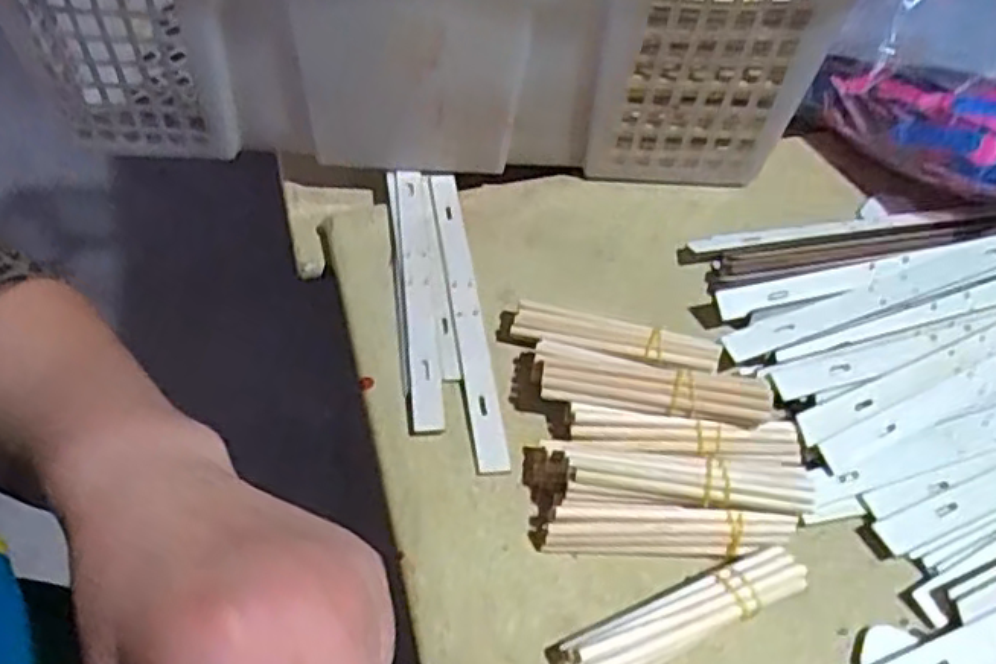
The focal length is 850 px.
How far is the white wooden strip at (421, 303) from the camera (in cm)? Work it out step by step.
Edges: (410, 172), (425, 434)
Physical size: about 14.1 cm
Apparent size = sqrt((425 - 410)^2 + (434 - 172)^2) = 262 px
Distance from the camera = focal length * physical size / apparent size = 850 * 14.1 / 262 = 45.7 cm
